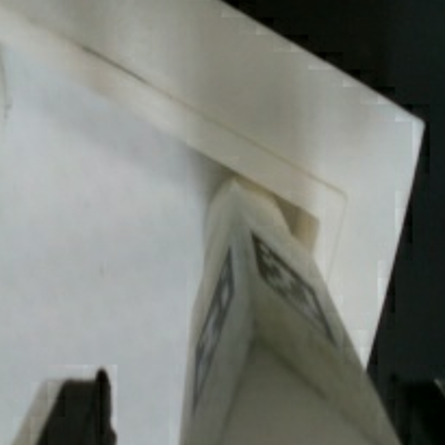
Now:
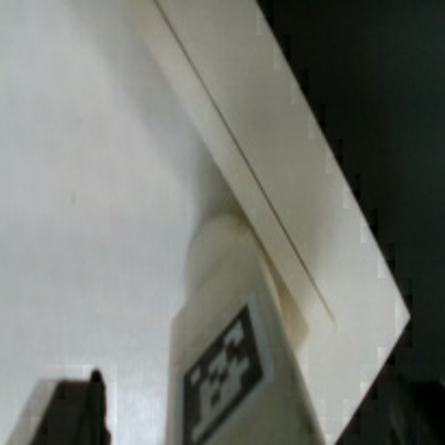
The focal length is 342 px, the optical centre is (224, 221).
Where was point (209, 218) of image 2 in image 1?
[212, 197]
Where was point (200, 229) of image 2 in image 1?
[208, 212]
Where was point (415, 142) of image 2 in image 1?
out of view
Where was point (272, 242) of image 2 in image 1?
[261, 171]
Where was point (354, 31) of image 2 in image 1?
out of view
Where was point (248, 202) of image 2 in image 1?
[230, 154]
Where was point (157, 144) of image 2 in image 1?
[152, 171]
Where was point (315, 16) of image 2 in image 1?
out of view
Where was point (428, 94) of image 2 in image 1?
out of view
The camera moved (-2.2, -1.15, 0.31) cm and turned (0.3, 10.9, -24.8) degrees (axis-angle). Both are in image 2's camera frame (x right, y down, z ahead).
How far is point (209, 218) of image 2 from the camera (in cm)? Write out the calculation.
Same point in image 1: (212, 197)
Lens distortion: small, but non-square pixels can throw off triangulation
Estimated depth ≈ 13.8 cm
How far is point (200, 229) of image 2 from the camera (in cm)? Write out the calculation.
Same point in image 1: (208, 212)
Lens distortion: small
Without the rotation = (208, 212) rotated by (-0.3, -10.9, 24.8) degrees = (149, 193)
Shift in x = 149 - 200 = -51 px
Pixels from centre = 149 - 224 = -75 px
Depth = (focal length * move right - pixels from centre * move ahead) / shift = (342 * (-2.2) - (-75) * 0.31) / (-51) = (-752.4 - (-23.25)) / (-51) = -729.15 / (-51) = 14.3 cm
